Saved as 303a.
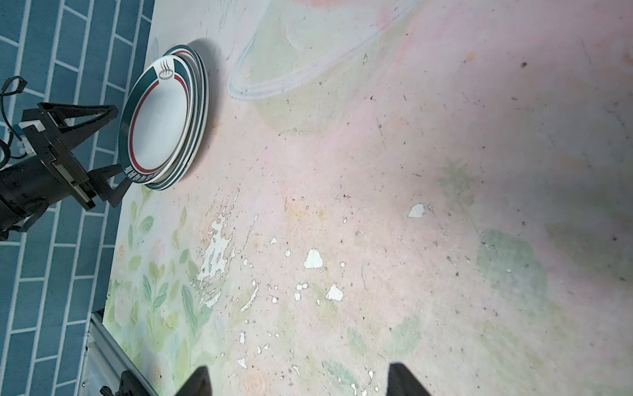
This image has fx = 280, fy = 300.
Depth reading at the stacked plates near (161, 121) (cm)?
43.1
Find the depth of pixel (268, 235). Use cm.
29.9
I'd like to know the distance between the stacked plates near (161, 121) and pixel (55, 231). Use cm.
31.1
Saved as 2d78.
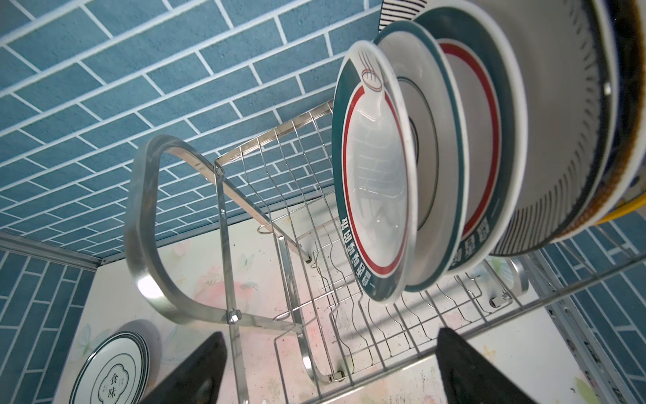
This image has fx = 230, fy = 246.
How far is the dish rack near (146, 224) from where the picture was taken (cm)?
14.8
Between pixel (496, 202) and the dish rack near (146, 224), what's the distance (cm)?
20.9
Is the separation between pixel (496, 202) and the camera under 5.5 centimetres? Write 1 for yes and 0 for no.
0
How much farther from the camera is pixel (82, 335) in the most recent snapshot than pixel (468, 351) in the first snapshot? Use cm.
43.4
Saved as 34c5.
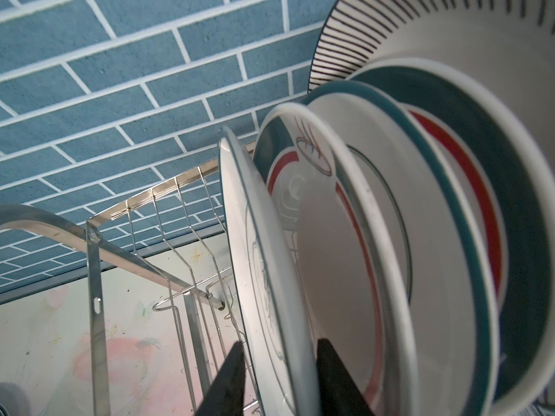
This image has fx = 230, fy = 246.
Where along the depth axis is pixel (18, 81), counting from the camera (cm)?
25.2
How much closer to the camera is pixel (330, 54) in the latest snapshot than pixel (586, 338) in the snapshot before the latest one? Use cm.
22.5
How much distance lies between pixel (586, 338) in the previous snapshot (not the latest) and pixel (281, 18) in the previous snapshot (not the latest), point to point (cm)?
67.5
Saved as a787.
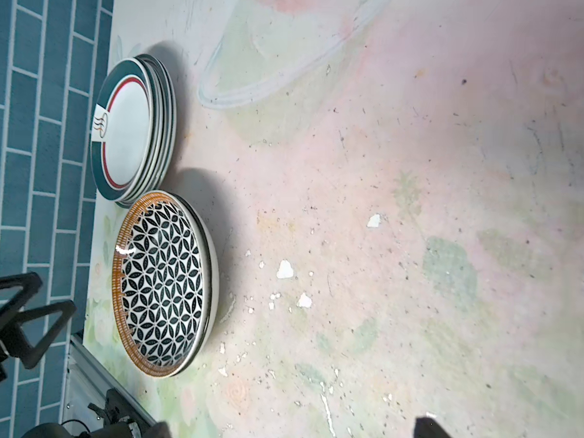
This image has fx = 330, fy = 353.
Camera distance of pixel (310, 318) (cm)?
29.3
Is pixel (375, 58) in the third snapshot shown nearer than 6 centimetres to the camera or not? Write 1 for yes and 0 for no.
0
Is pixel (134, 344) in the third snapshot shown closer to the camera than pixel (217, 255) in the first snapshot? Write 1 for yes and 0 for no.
0
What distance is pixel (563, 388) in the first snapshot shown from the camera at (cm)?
16.1
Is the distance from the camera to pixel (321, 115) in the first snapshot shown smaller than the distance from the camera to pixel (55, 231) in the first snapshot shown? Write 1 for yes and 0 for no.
1
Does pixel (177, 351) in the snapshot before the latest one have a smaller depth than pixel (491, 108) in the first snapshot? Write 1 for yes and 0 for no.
0
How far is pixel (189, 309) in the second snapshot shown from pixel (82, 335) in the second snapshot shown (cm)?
78.5
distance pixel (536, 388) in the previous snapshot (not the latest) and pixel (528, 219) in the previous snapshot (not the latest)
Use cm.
5.2
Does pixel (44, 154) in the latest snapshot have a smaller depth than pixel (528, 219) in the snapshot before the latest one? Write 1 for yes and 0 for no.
0
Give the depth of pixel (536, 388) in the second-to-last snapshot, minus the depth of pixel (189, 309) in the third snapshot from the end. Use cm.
-7.9
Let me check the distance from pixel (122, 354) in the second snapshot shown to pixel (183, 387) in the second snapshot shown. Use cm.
73.6
